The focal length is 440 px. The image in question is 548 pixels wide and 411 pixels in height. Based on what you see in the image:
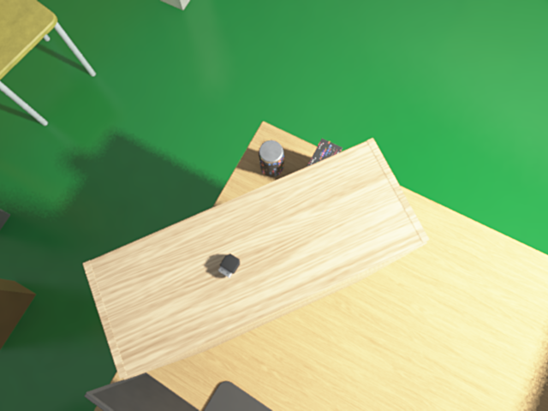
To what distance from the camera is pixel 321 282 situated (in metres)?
0.64

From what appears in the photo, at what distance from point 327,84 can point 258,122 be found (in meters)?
0.43

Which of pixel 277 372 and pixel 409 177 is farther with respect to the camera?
pixel 409 177

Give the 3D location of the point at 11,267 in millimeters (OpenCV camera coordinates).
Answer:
(-1314, 311, 2135)

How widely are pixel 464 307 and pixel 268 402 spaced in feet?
2.00

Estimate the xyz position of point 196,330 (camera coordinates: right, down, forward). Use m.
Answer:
(-0.113, 0.181, 0.629)

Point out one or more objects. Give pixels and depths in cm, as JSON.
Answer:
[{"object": "plug", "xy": [229, 265], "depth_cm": 63.9}, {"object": "jar", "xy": [271, 158], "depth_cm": 123.9}]

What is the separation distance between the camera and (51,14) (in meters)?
1.98

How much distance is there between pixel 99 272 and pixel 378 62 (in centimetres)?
211.7

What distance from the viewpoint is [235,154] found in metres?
2.27

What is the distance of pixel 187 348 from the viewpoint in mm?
622

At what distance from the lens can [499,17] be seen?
8.025ft

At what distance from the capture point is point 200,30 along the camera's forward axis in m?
2.47

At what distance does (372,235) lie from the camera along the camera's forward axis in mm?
660

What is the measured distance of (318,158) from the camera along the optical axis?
1.20 metres

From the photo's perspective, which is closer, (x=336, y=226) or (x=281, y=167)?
(x=336, y=226)

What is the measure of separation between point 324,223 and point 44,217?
1982mm
